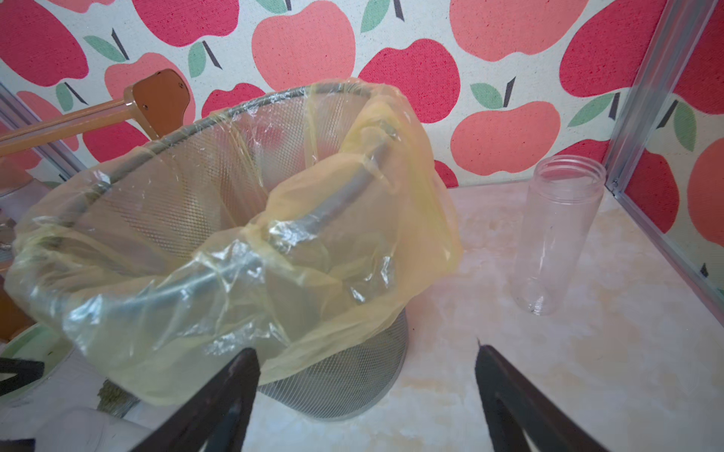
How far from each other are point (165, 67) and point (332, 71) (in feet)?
1.08

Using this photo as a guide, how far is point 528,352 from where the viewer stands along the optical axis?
28.9 cm

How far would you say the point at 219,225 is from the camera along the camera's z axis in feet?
0.90

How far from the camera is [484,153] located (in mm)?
515

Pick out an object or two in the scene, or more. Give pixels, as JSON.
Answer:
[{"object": "tall slim tube", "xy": [556, 234]}]

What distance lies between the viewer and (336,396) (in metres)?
0.25

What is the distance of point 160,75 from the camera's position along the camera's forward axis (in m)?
0.31

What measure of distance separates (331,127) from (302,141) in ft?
0.12

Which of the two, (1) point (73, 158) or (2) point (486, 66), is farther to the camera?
(1) point (73, 158)

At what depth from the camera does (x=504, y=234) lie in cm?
41.4

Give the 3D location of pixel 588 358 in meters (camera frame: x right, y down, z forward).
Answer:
(0.242, 0.142, 0.273)

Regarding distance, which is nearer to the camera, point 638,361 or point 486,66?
point 638,361

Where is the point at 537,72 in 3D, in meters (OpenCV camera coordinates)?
(0.291, -0.226, 0.422)

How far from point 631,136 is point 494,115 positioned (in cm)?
23.1

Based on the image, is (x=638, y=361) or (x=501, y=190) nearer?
(x=638, y=361)

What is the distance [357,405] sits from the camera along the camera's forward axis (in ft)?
0.89

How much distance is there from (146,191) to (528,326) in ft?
1.39

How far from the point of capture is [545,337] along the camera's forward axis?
296 millimetres
